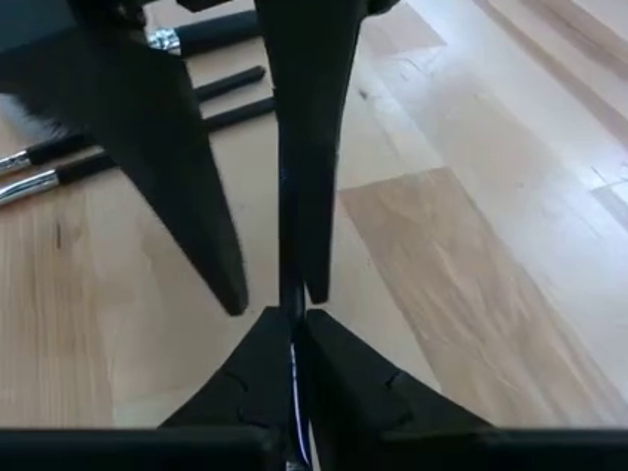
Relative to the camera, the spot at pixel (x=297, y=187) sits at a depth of 103mm.
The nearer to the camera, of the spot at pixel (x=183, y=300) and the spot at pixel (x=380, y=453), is the spot at pixel (x=380, y=453).
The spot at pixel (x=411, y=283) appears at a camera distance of 161mm.
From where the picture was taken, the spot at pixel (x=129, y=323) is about 140mm away.
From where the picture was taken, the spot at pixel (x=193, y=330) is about 141mm away.
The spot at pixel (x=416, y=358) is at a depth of 145mm.
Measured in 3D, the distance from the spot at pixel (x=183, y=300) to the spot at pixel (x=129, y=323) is 18mm.
